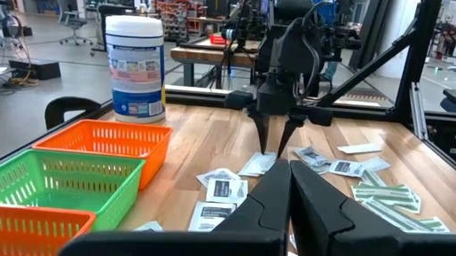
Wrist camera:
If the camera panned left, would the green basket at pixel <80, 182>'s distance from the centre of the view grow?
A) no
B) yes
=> A) no
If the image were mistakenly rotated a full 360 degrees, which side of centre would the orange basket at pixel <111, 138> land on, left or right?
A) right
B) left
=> B) left
